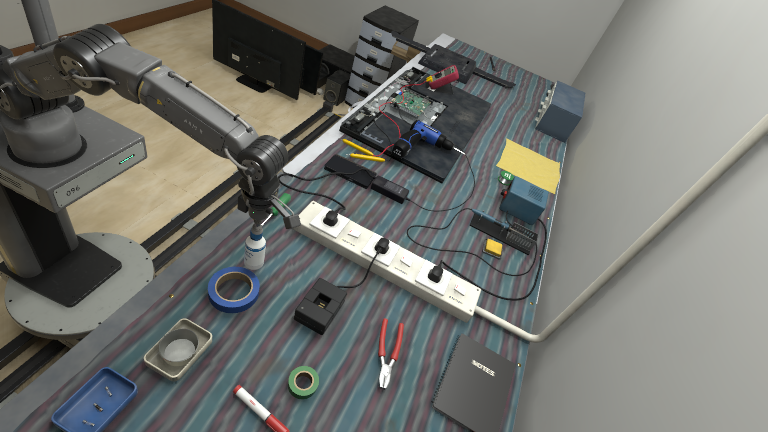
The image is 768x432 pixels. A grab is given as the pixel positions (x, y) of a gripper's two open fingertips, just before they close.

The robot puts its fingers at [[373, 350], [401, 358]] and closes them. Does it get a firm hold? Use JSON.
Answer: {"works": true}

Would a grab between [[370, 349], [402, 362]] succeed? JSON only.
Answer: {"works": true}

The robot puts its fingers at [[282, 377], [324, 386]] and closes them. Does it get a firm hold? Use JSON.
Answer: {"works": true}

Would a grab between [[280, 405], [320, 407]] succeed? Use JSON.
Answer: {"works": false, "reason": "misses"}

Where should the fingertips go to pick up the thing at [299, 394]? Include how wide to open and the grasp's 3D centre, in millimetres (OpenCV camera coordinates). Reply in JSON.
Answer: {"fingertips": [[283, 378], [321, 389]], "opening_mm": 82, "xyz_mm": [-168, 349, 871]}

